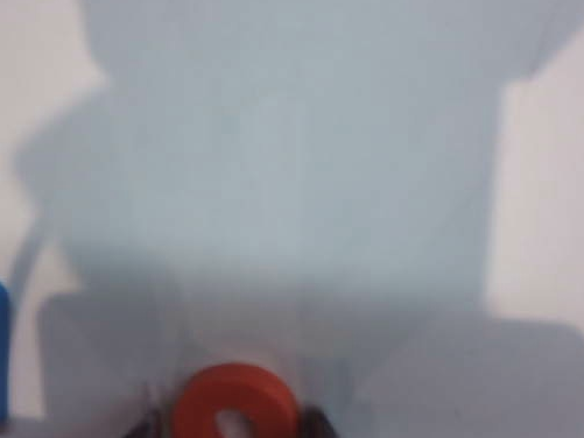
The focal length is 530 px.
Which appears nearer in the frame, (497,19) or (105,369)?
(497,19)

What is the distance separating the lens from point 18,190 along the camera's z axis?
0.316ft

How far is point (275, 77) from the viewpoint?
0.087 meters

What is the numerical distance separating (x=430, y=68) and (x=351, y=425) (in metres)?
0.066

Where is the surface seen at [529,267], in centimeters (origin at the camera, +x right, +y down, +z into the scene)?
(4.0, 0.8, 9.0)

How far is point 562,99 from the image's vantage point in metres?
0.084

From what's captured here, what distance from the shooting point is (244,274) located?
0.314 feet

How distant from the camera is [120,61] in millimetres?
89

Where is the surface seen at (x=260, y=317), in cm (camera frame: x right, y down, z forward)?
(-0.6, 1.8, 9.7)

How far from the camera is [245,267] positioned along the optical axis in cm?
9.5

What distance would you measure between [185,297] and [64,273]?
0.92 inches

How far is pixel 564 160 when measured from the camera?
0.086 metres

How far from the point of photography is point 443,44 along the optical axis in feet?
0.275

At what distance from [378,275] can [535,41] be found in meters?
0.045

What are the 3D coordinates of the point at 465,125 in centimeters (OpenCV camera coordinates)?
(2.8, -1.5, 8.6)

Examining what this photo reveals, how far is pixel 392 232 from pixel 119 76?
0.054 meters

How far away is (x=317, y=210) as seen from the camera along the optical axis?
3.61 inches

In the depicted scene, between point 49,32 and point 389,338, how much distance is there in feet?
0.260

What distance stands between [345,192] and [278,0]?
0.108 ft
